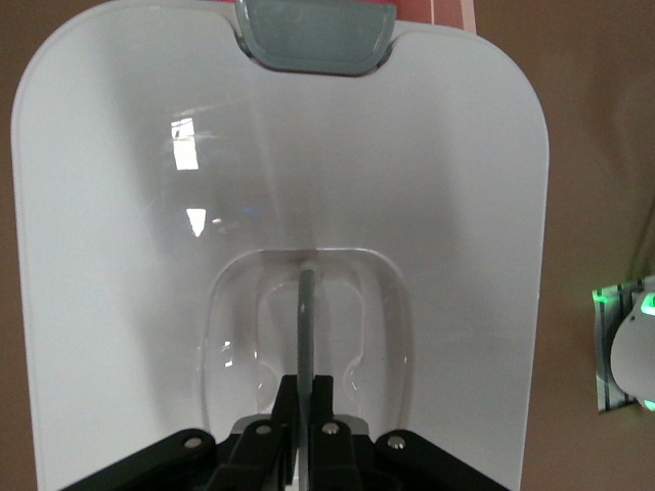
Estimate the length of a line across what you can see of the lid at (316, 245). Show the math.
True size ≈ 23.5 cm
Opposite edges: (18, 245), (542, 245)
Size in the image = 542 - 18 = 524 px
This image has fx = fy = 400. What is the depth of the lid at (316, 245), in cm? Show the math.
Distance from the camera = focal length * true size / size in the image = 400 * 23.5 / 524 = 17.9 cm
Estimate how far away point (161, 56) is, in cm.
16.0
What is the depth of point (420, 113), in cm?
17.9
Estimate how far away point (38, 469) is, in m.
0.169
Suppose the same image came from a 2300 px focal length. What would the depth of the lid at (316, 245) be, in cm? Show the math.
Distance from the camera = focal length * true size / size in the image = 2300 * 23.5 / 524 = 103.1 cm
